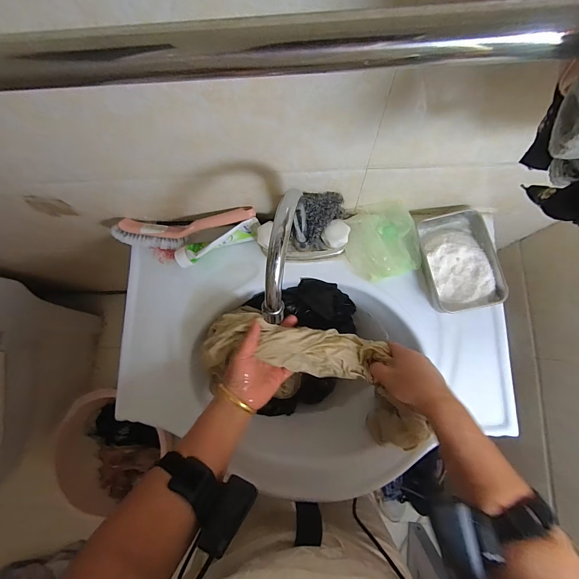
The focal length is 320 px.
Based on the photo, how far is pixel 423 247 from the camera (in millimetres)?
505

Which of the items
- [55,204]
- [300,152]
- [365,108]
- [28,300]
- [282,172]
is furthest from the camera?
[28,300]

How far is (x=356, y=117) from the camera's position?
30.1 cm

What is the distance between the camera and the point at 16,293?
38.20 inches

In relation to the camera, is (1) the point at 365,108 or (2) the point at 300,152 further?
(2) the point at 300,152

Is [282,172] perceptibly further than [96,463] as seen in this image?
No

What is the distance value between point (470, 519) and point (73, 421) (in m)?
1.26

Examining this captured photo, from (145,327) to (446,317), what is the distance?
485mm

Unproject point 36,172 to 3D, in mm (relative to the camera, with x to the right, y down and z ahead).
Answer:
(-320, -147, 401)

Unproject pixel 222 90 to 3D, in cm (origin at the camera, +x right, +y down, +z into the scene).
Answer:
(-5.7, -16.8, 26.7)

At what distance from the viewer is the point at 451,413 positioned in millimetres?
340

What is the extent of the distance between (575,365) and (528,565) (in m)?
0.42

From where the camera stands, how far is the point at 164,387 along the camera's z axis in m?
0.51

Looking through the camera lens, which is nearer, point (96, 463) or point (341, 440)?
point (341, 440)

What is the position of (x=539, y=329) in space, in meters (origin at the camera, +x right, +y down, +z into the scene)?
(0.491, 0.078, 0.624)

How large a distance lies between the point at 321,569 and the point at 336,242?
37.6 cm

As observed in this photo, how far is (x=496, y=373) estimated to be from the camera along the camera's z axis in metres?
0.47

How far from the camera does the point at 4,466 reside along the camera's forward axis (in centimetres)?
90.7

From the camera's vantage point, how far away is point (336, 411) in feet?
1.80

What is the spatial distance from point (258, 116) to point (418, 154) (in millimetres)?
190

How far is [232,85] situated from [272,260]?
149 mm

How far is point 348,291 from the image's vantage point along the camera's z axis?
1.903ft

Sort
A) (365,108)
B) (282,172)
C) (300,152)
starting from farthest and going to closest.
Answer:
(282,172)
(300,152)
(365,108)
